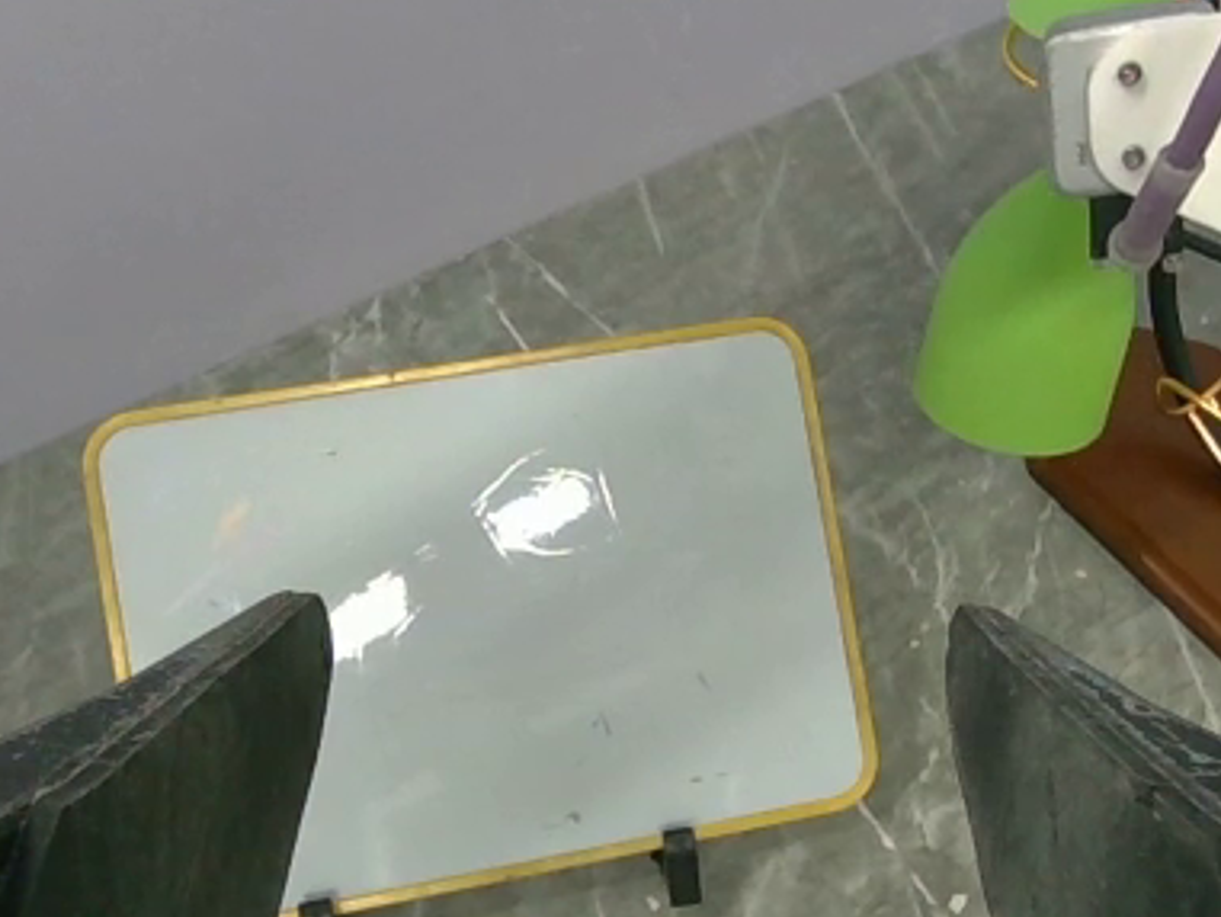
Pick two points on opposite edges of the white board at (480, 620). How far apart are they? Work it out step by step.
Physical size ≈ 20.8 cm
Opposite edges: (437, 370), (524, 872)
Apparent size = √((524 − 437)² + (872 − 370)²) = 509 px
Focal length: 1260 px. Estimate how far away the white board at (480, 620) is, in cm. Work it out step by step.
Depth = focal length × physical size ÷ apparent size = 1260 × 20.8 ÷ 509 = 51.5 cm
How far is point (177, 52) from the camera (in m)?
0.559
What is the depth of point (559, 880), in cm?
53.6
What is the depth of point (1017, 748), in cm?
11.9
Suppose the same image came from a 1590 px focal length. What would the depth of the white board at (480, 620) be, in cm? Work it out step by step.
Depth = focal length × physical size ÷ apparent size = 1590 × 20.8 ÷ 509 = 65.0 cm
